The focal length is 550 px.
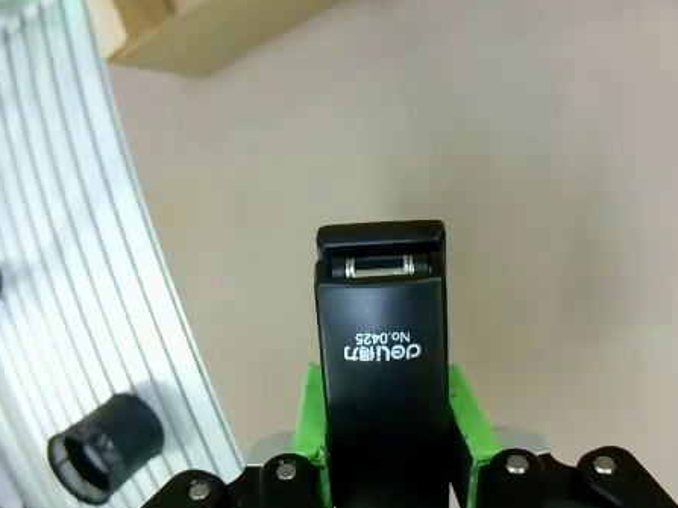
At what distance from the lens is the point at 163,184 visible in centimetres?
32.3

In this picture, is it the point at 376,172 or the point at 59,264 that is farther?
the point at 59,264

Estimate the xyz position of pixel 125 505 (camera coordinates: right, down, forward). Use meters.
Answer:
(-0.257, 0.297, 0.577)

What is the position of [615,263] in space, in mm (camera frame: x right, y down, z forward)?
(142, 4, 260)

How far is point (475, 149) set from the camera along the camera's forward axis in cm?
27.0

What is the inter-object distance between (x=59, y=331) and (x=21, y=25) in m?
0.342

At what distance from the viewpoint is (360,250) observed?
0.393 feet

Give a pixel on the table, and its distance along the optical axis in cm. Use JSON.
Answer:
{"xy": [630, 191], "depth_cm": 25.2}

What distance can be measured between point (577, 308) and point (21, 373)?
2.014 ft

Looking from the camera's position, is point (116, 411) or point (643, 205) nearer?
point (643, 205)

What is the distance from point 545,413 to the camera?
0.935 ft

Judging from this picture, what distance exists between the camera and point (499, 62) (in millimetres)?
258

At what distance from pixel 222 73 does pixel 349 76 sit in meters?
0.075

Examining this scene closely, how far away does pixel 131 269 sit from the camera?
1.681 ft

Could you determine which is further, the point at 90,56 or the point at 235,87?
the point at 90,56

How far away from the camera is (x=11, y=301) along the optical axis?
1.867ft

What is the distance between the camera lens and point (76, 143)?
505 millimetres

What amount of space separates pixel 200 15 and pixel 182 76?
91 millimetres
